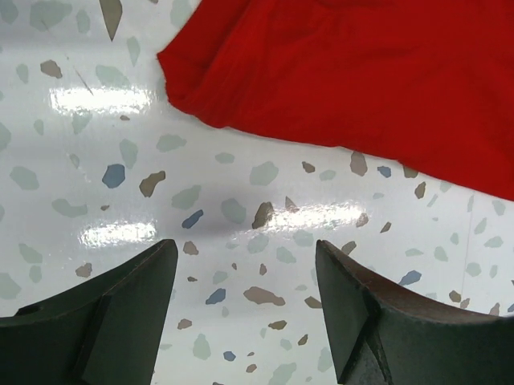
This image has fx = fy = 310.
Prompt: For alignment with the cloth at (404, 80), what lateral step should the arm take (inches)? Use a full sentence.
Response: The horizontal offset in the image from the tool tip to the cloth is 4.0 inches right.

Prompt: Quick check: fingertips to the cloth, along the approach axis, how far (inches)? Use a full sentence.
Response: Looking down the gripper's axis, the fingertips are behind the cloth by 4.4 inches.

